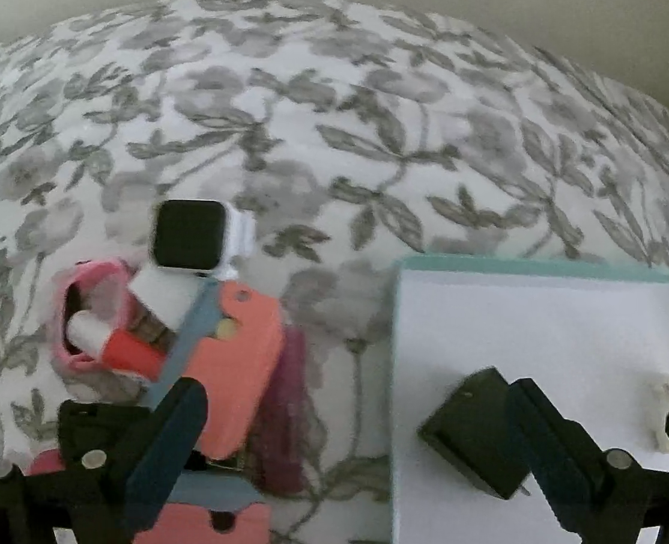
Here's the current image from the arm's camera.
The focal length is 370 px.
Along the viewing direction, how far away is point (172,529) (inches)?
approx. 4.3 in

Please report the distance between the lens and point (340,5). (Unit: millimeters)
approx. 315 mm

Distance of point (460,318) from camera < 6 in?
no

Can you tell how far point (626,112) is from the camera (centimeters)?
approx. 29.3 cm

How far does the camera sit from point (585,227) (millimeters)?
approx. 218 mm

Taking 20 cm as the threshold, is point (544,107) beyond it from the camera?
yes

